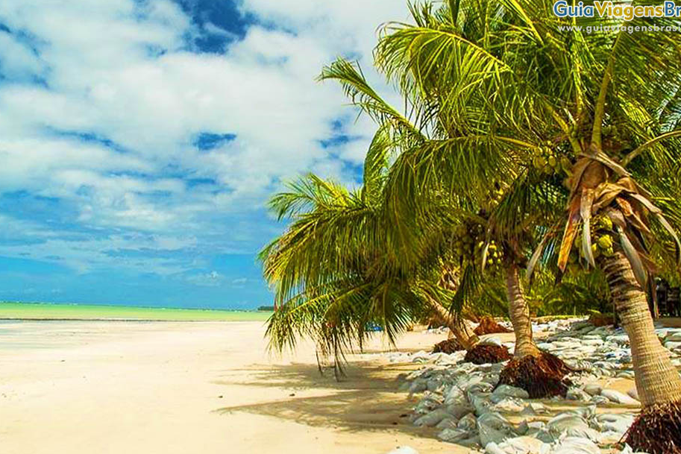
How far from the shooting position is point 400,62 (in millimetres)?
6693

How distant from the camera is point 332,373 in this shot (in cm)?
1384

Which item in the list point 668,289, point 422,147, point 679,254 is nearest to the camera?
point 679,254

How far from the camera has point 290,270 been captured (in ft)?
34.5

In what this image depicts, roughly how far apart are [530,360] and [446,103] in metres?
4.42

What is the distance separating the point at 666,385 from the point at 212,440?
4.77 m

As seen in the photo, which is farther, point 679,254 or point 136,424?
point 136,424

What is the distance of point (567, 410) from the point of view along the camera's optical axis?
7017 mm

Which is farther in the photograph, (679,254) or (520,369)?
(520,369)

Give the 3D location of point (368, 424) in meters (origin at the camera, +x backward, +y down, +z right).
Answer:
(-7.68, 2.58, 0.37)

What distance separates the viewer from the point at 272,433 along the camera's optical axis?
718 cm

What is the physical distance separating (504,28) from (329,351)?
7.34m

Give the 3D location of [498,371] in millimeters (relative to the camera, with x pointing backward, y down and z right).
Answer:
(-10100, 2457, 2671)

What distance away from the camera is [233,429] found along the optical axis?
7.48m

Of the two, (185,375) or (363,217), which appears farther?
(185,375)

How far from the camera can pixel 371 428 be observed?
7.42m

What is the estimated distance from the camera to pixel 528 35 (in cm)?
584

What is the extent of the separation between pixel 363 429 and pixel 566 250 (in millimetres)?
3618

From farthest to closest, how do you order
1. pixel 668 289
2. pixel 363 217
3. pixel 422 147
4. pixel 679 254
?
pixel 668 289, pixel 363 217, pixel 422 147, pixel 679 254

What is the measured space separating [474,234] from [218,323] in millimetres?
51593

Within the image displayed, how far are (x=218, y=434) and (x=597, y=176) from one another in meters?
5.15

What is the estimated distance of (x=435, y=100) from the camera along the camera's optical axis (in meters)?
7.52

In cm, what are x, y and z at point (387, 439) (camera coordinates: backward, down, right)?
(-673, 243, 53)
